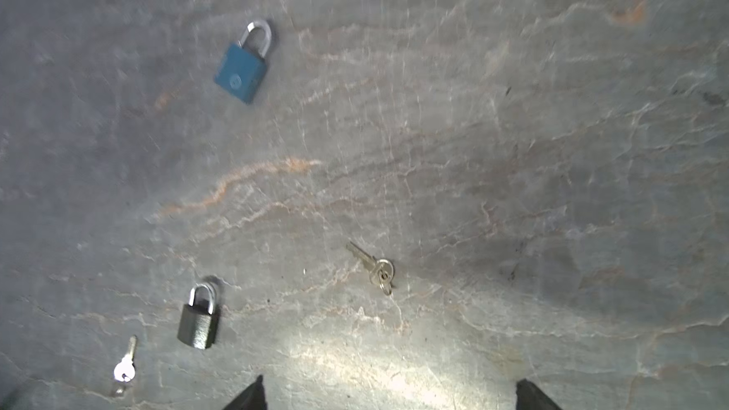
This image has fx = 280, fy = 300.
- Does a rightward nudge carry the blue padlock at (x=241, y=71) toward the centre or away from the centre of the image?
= toward the centre
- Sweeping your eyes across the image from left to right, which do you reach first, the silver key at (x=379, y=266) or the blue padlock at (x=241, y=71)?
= the blue padlock
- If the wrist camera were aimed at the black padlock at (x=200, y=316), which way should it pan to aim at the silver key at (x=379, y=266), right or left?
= right
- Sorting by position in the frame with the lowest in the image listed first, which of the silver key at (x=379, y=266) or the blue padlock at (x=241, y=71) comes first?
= the silver key
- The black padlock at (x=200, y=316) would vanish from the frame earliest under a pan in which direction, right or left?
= right
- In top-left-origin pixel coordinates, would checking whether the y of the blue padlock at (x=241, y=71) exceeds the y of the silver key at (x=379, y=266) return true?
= no
